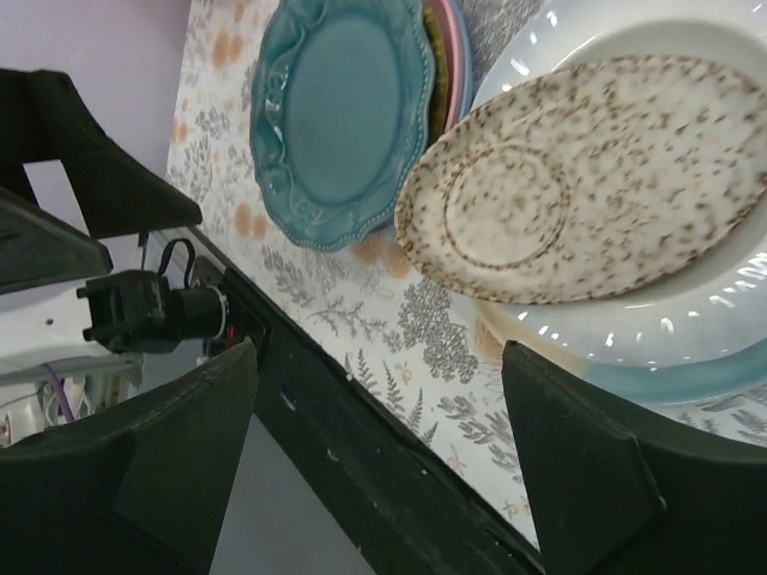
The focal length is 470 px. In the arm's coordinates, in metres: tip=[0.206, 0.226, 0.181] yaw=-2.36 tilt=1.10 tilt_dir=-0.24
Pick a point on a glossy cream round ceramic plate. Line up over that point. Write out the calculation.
Glossy cream round ceramic plate: pixel (699, 314)
Where the gripper would land: (549, 331)
Error right in the image ≈ 0.061 m
Error up in the image ≈ 0.010 m
Image right, in the arm's axes = (cos(yaw), sin(yaw)) = (cos(-2.36), sin(-2.36)) = (-0.710, -0.704)
Image up, in the arm's axes = (-sin(yaw), cos(yaw)) = (0.704, -0.710)
Move = error right · image right + error up · image up = 0.061 · (-0.710, -0.704) + 0.010 · (0.704, -0.710) = (-0.036, -0.050) m
Target = tip + move = (0.206, 0.226) + (-0.036, -0.050) = (0.170, 0.176) m
Length of the move = √((-0.036)² + (-0.050)²) = 0.062 m
Already lined up (within 0.02 m)? 0.062 ≥ 0.02, so no
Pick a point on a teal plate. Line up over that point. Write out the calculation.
Teal plate: pixel (344, 71)
Where the gripper would land: (549, 331)
Error right in the image ≈ -0.153 m
Error up in the image ≈ 0.176 m
Image right, in the arm's axes = (cos(yaw), sin(yaw)) = (cos(-2.36), sin(-2.36)) = (-0.710, -0.704)
Image up, in the arm's axes = (-sin(yaw), cos(yaw)) = (0.704, -0.710)
Move = error right · image right + error up · image up = -0.153 · (-0.710, -0.704) + 0.176 · (0.704, -0.710) = (0.233, -0.017) m
Target = tip + move = (0.206, 0.226) + (0.233, -0.017) = (0.439, 0.209) m
Length of the move = √(0.233² + (-0.017)²) = 0.234 m
Already lined up (within 0.02 m)? 0.234 ≥ 0.02, so no
